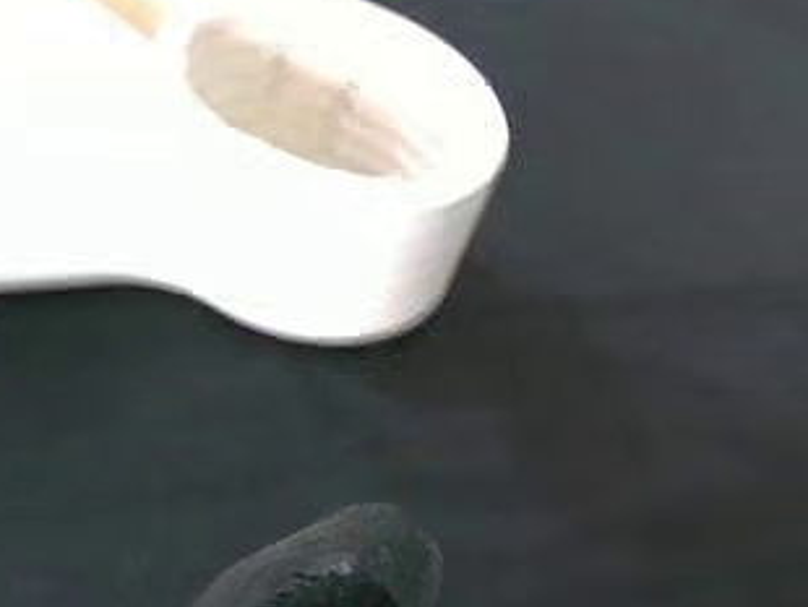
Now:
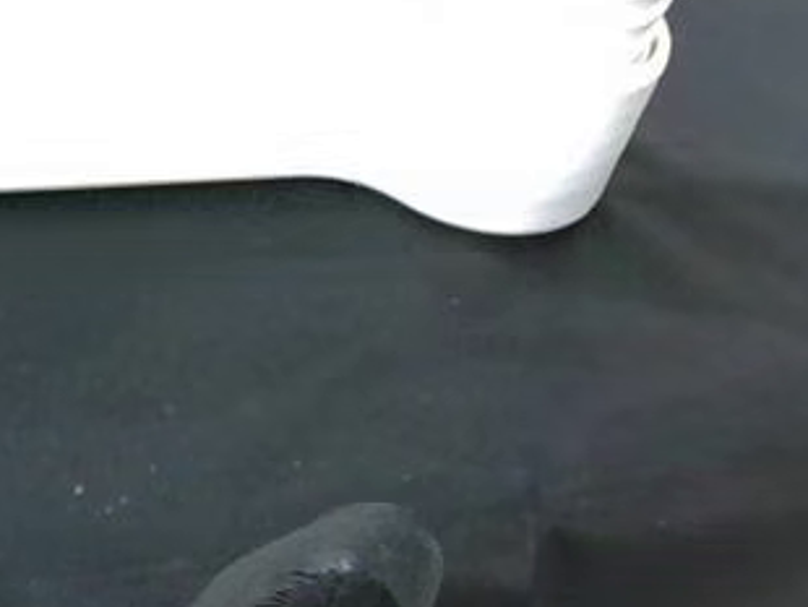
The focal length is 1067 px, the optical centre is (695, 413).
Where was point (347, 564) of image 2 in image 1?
on the gripper
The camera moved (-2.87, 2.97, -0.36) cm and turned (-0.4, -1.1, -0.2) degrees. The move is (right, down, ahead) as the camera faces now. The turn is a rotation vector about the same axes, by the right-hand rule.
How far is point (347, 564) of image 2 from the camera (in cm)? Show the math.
In image 1: it moves with the camera, so can't triangulate
Estimated depth ~ 8.4 cm
